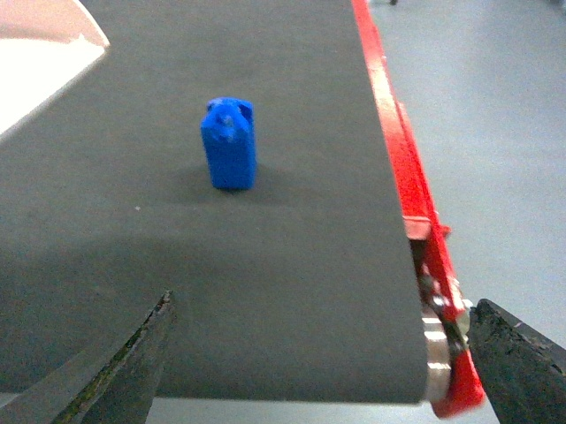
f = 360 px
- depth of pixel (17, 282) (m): 0.329
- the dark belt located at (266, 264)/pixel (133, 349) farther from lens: dark belt located at (266, 264)
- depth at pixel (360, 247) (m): 0.359
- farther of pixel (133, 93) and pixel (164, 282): pixel (133, 93)
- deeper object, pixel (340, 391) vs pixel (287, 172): pixel (287, 172)
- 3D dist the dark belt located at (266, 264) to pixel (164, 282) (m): 0.098
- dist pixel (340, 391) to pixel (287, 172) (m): 0.242
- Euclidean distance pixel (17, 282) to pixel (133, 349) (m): 0.338
